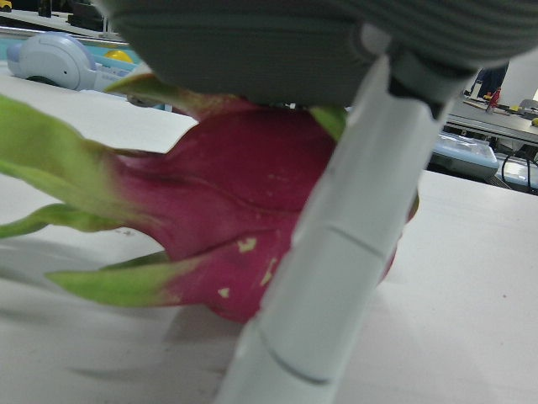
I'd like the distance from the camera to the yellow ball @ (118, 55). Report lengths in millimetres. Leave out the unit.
820
